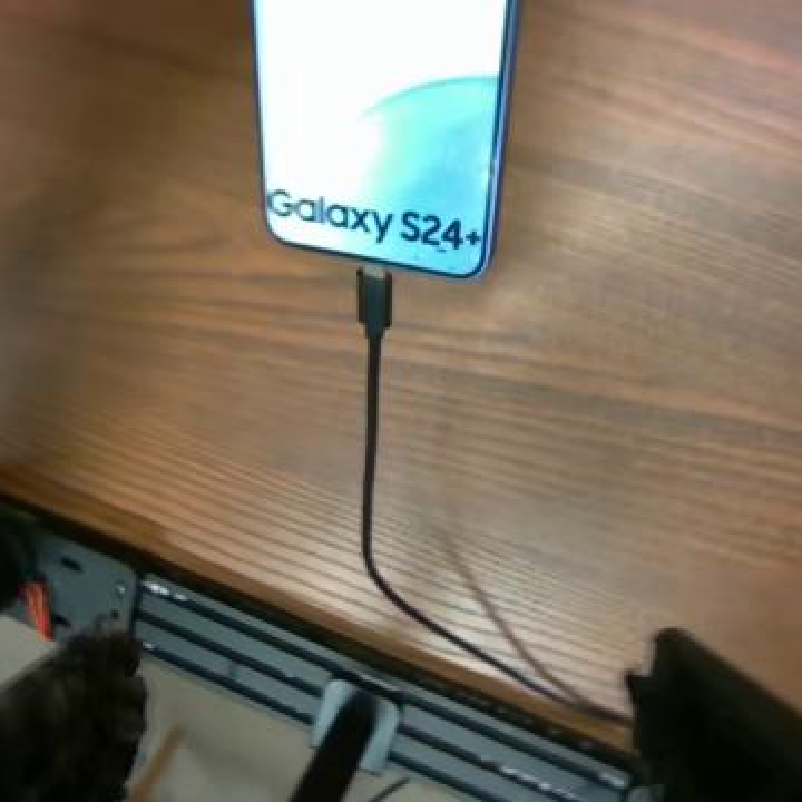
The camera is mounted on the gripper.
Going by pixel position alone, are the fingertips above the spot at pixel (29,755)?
yes
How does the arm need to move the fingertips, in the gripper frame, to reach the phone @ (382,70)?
left by 0.6 cm, up by 7.1 cm and forward by 14.1 cm
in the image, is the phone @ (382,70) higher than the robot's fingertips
yes
